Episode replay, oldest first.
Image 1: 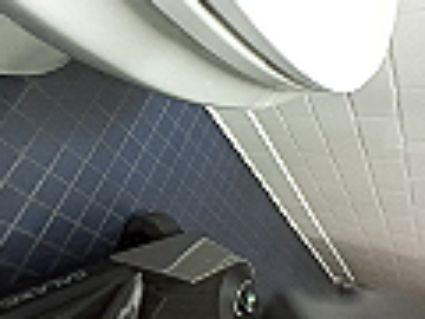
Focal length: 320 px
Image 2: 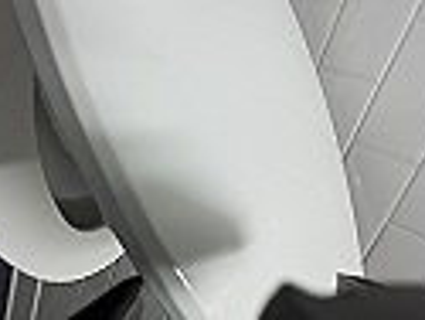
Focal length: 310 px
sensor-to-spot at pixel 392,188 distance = 39 centimeters
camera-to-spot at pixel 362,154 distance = 40 centimeters
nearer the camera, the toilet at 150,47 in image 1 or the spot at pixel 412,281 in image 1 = The toilet at 150,47 in image 1
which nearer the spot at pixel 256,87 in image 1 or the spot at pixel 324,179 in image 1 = The spot at pixel 256,87 in image 1
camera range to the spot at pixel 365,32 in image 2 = 39 centimeters
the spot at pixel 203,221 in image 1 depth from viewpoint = 88 centimeters
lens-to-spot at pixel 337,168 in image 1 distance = 92 centimeters
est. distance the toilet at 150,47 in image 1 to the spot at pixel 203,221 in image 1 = 76 centimeters
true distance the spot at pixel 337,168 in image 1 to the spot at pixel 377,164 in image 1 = 10 centimeters
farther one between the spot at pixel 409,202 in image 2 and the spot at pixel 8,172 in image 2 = The spot at pixel 409,202 in image 2
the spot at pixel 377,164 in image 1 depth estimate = 84 centimeters
